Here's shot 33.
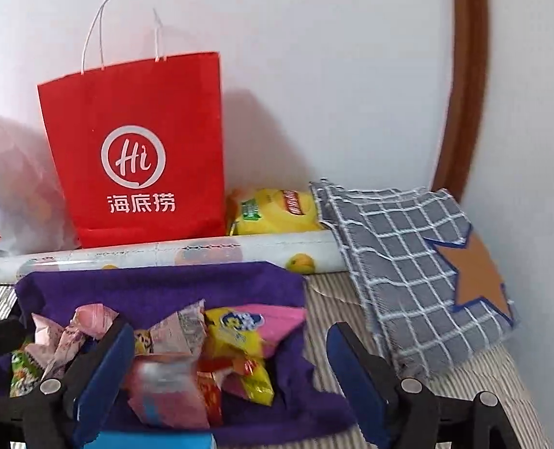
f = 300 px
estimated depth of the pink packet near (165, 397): 19 centimetres
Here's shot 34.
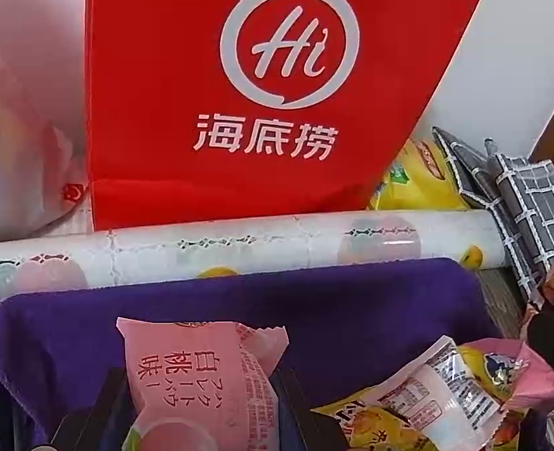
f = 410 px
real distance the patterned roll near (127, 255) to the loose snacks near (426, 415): 19 centimetres
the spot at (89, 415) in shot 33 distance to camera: 6 centimetres
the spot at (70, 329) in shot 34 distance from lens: 20 centimetres
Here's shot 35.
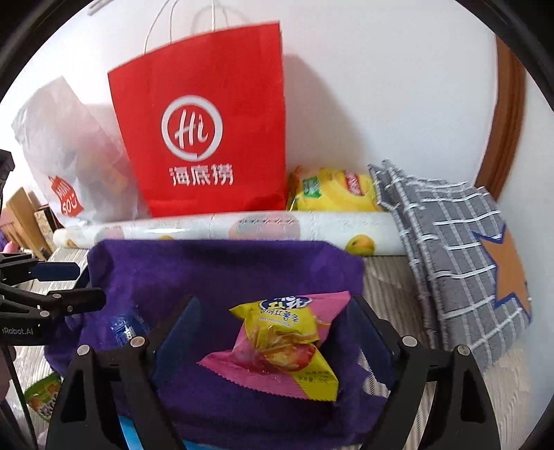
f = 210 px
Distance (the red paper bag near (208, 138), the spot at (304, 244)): 17 centimetres
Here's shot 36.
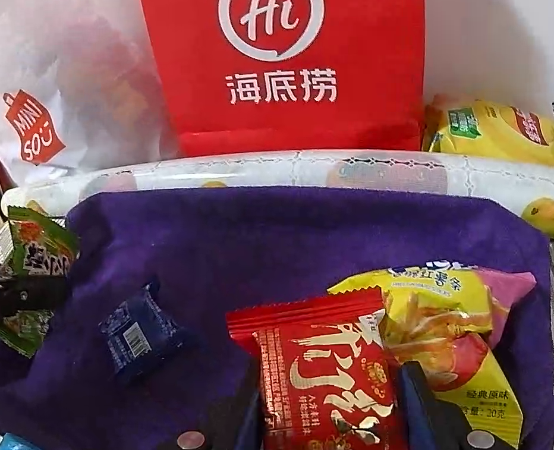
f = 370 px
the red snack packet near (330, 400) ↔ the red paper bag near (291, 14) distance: 25 centimetres
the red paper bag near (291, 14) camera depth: 24 centimetres
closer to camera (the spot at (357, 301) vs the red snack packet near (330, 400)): The red snack packet near (330, 400)
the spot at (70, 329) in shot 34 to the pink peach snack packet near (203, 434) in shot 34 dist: 14 centimetres
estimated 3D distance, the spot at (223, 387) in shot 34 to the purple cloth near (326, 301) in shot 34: 18 centimetres
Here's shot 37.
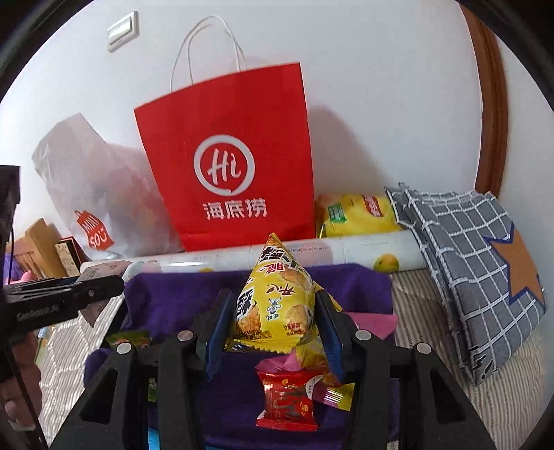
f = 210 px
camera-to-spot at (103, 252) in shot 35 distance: 24 centimetres
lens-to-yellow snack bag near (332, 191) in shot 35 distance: 30 centimetres
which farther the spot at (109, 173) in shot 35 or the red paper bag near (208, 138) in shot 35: The spot at (109, 173) in shot 35
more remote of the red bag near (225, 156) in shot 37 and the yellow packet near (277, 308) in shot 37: The red bag
